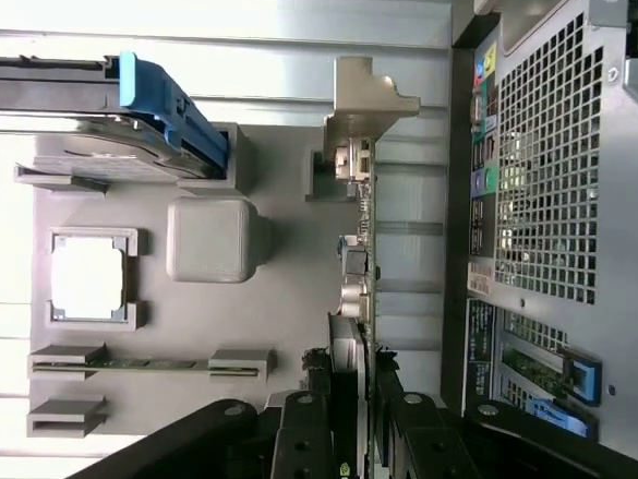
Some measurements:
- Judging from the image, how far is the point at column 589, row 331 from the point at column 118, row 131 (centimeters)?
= 17.7
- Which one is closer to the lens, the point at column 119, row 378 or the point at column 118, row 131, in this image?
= point at column 118, row 131
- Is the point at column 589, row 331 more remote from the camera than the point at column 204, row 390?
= No.
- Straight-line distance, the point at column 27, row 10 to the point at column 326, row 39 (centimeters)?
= 20.4
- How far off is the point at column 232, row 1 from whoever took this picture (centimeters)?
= 29.1
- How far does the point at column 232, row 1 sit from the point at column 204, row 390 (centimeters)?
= 26.1
